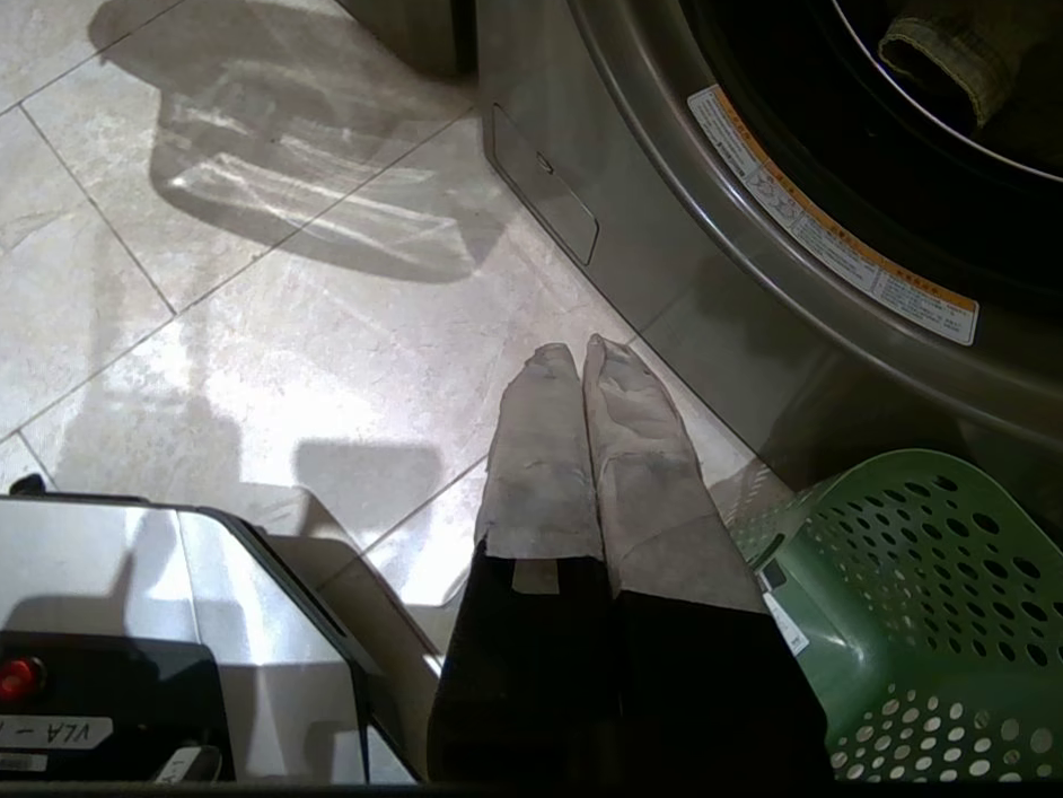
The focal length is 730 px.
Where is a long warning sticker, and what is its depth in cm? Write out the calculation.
Location: (833, 233)
Edge pixels: (687, 104), (971, 343)
Span in pixels = √((971 − 687)² + (343 − 104)²) = 371 px
Physical span ≈ 24.0 cm
Depth = focal length × physical span / span in pixels = 730 × 24.0 / 371 = 47.2 cm
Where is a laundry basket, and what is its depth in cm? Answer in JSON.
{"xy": [958, 629], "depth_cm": 60.7}
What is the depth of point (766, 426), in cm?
69.3
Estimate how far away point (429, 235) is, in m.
0.829
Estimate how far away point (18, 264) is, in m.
0.805
